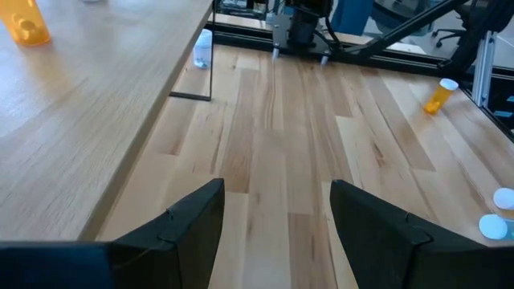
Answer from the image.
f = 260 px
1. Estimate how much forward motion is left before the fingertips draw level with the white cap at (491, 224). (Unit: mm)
147mm
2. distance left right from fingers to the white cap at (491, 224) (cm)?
25.2cm to the right
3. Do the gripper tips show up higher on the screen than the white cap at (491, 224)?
yes
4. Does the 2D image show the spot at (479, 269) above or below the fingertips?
below
